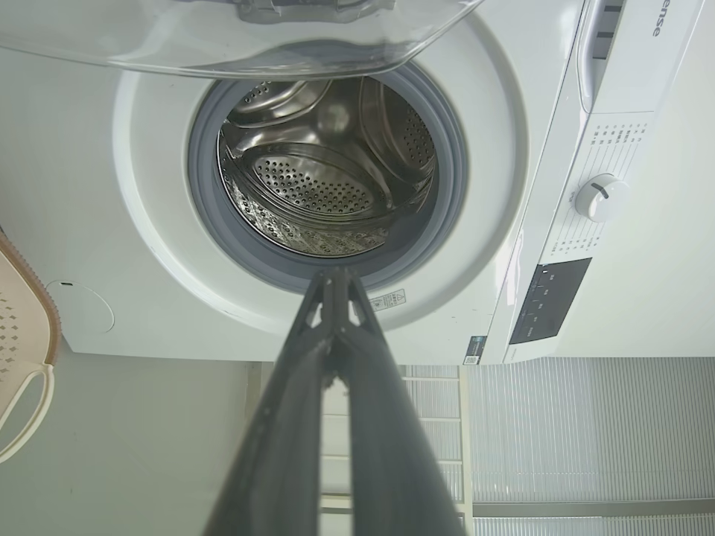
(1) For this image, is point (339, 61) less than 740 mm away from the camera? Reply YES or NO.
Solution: YES.
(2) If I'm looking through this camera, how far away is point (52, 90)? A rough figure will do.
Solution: About 375 mm.
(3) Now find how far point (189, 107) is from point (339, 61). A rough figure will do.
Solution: About 180 mm.
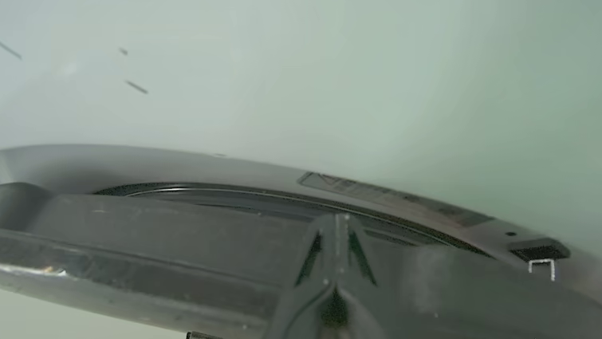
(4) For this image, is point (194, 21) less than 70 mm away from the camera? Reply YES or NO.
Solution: NO.
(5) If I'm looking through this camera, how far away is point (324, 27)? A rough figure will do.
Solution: About 97 mm.
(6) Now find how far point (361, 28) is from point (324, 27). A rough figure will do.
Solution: About 9 mm.
